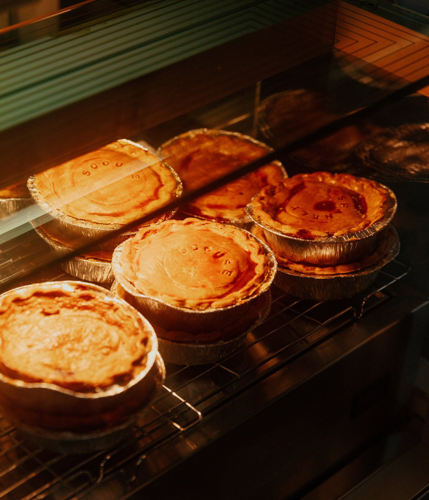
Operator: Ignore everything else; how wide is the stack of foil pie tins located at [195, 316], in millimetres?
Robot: 121 mm
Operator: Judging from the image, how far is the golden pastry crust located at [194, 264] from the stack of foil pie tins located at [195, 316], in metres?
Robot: 0.042 m
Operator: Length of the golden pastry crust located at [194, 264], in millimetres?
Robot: 116 mm
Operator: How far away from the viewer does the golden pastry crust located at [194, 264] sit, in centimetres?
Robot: 64.3 cm
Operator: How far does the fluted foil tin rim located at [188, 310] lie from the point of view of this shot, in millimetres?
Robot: 611 mm
